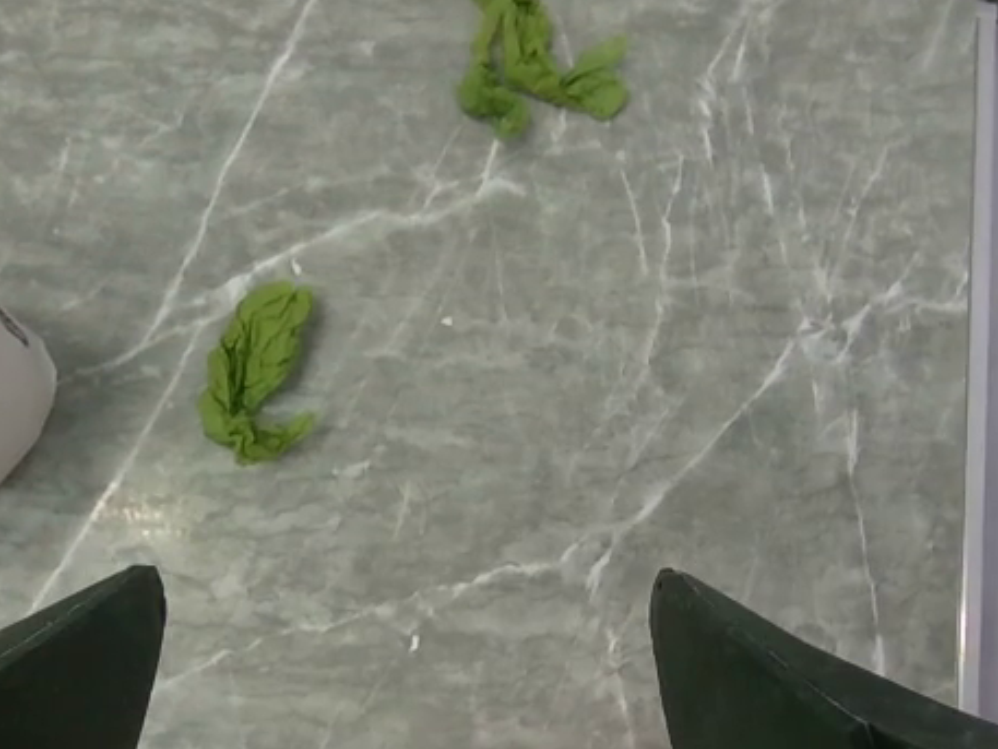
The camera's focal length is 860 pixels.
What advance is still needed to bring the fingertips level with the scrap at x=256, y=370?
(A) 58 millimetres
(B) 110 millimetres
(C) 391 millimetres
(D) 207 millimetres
(D)

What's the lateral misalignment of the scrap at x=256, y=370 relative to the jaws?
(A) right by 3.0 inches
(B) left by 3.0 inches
(B)

